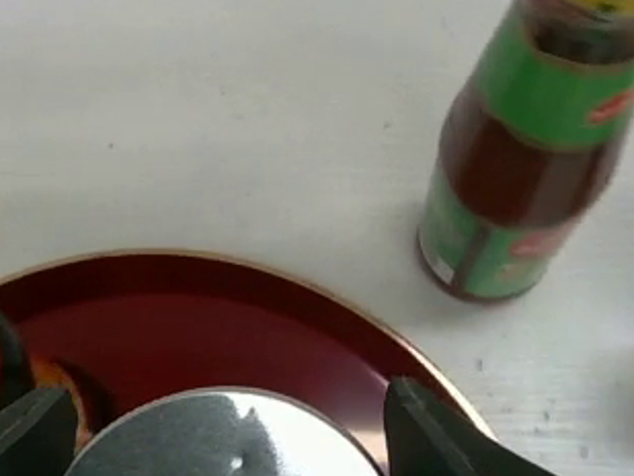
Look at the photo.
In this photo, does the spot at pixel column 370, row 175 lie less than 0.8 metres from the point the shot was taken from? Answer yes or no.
Yes
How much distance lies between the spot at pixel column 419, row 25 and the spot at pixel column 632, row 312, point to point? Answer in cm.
My estimate is 15.8 centimetres.
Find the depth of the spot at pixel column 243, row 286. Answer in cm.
Close to 32.0 centimetres.
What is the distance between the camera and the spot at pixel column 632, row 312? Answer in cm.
The camera is 32.7 centimetres from the spot at pixel column 632, row 312.
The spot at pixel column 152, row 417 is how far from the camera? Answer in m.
The depth is 0.108 metres.
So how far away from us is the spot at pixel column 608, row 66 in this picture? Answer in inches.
Roughly 7.4 inches.
